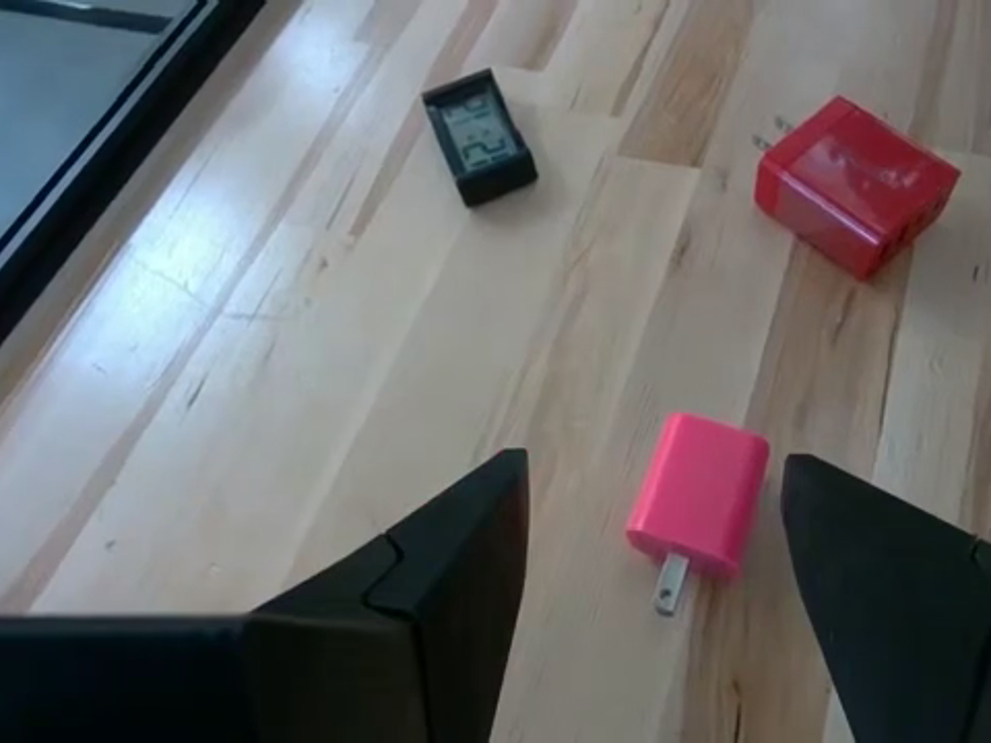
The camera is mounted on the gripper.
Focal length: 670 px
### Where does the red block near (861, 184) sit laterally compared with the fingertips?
0.085 meters right

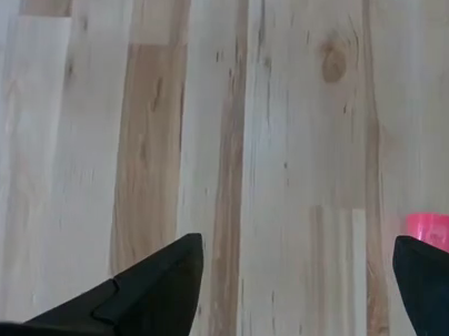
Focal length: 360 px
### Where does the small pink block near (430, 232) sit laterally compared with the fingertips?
0.093 meters right

